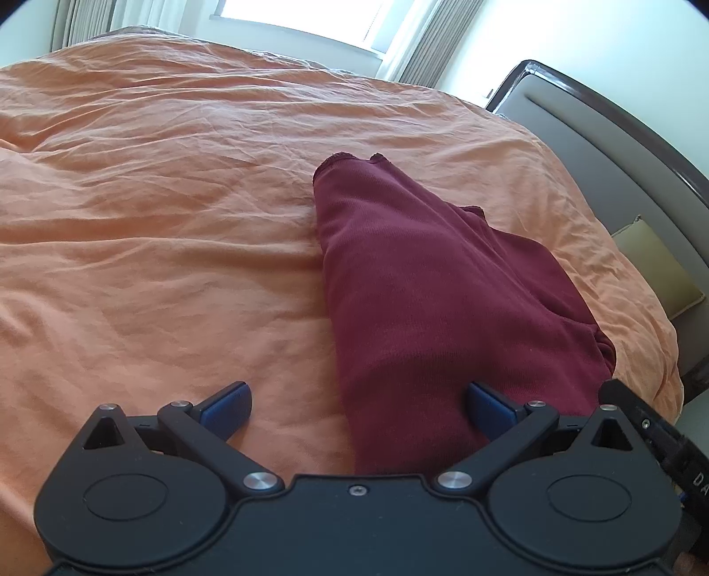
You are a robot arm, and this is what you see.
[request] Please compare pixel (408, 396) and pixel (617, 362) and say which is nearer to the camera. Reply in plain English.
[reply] From the camera's viewpoint, the closer of pixel (408, 396) and pixel (617, 362) is pixel (408, 396).
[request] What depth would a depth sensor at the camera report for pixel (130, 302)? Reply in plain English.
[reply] Relative to the camera, pixel (130, 302) sits at a depth of 0.156 m.
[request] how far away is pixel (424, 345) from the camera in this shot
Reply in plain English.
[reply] The depth of pixel (424, 345) is 0.145 m.
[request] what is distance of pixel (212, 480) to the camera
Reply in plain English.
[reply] From the viewpoint of this photo, pixel (212, 480) is 0.056 m away.
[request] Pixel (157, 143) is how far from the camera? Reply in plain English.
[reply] Pixel (157, 143) sits 0.248 m from the camera.
